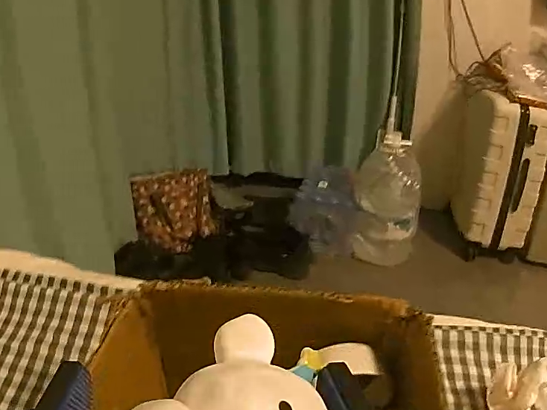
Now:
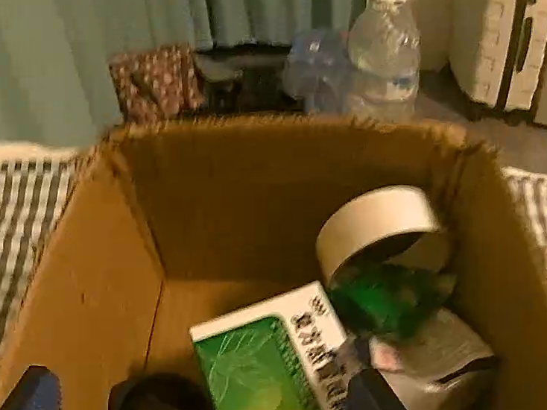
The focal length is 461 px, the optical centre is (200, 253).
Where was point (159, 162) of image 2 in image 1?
[177, 309]
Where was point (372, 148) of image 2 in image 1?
[336, 314]
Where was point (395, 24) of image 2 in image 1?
[399, 167]
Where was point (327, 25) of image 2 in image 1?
[338, 163]
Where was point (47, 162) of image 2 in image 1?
[76, 283]
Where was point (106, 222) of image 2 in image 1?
[132, 350]
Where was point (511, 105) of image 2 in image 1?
[505, 244]
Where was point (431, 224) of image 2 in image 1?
[378, 372]
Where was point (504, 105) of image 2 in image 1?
[498, 244]
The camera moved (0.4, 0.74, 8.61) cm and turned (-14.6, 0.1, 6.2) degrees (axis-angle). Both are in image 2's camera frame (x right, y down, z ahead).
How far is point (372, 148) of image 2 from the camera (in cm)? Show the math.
Same point in image 1: (336, 314)
Lens distortion: too large to triangulate
Depth by eye ≈ 22.7 cm
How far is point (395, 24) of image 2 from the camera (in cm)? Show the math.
Same point in image 1: (399, 167)
Lens distortion: too large to triangulate
Depth by eye ≈ 118.7 cm
